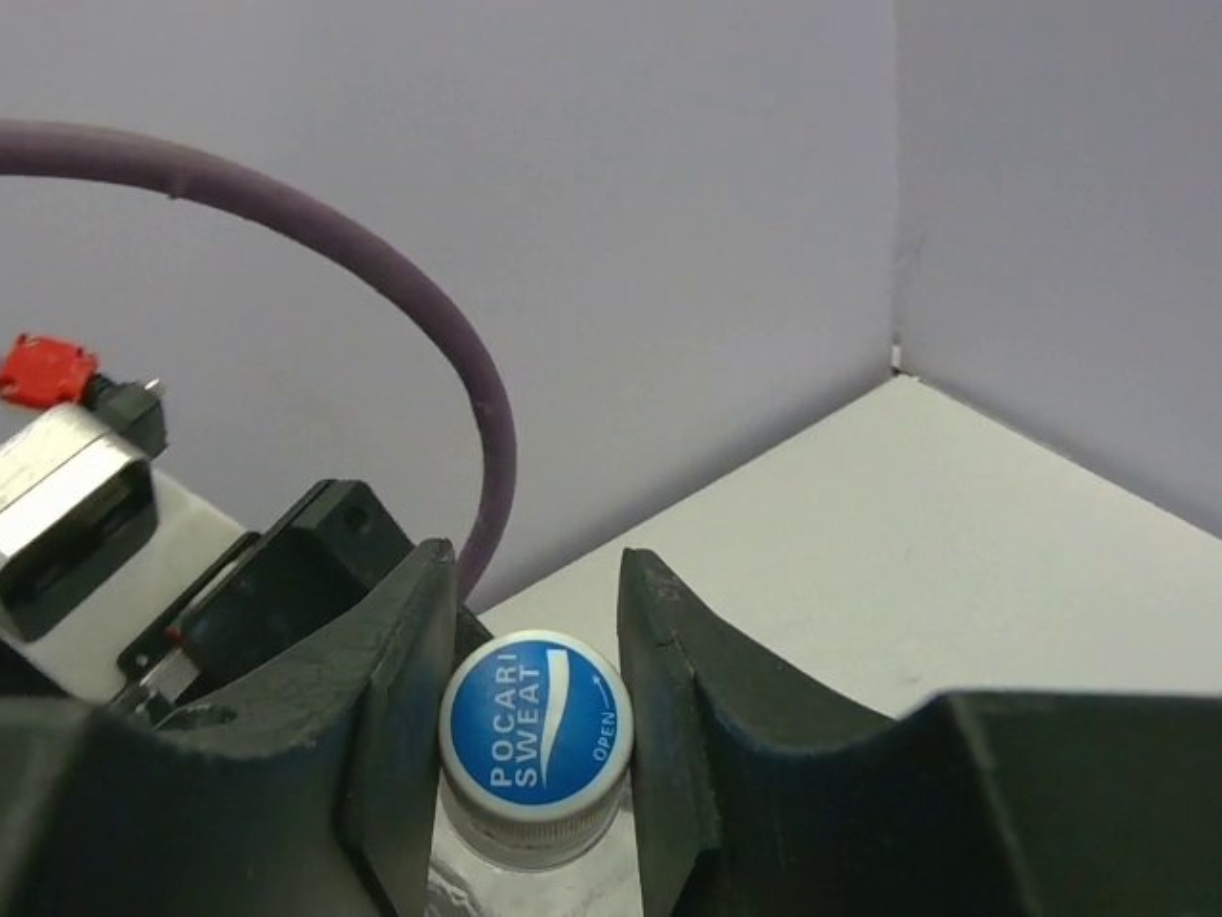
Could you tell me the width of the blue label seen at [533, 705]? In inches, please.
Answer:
~0.9 in.
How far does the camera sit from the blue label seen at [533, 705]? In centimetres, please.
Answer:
~12.2 cm.
